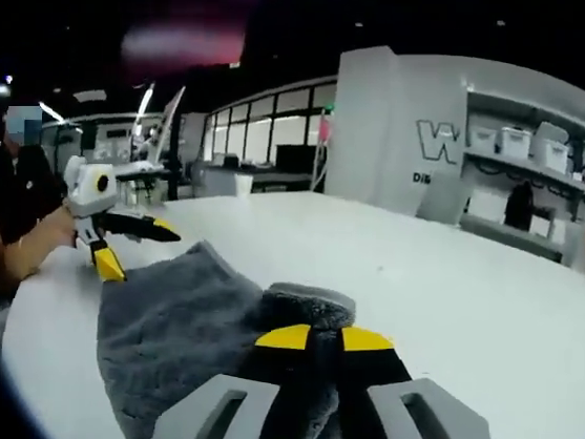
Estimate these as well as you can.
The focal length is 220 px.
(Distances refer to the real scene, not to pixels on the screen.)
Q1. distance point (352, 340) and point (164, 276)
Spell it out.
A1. Eight inches

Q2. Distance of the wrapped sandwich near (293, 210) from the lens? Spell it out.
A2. No wrapped sandwich visible

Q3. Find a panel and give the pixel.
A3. (410, 130)

